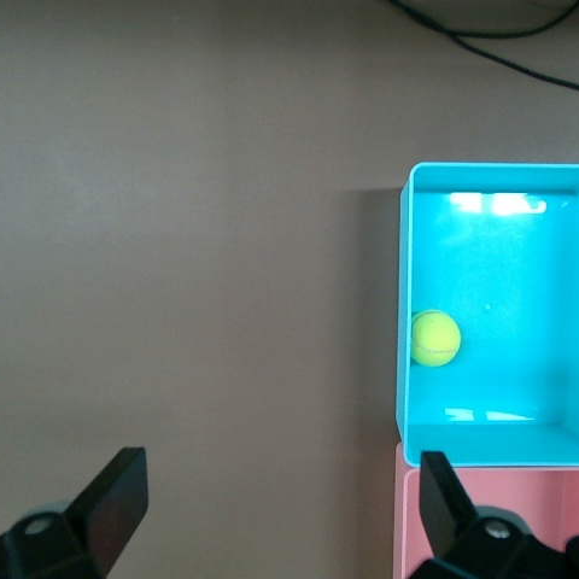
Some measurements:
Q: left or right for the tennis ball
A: Right
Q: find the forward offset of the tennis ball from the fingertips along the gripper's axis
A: Approx. 356 mm
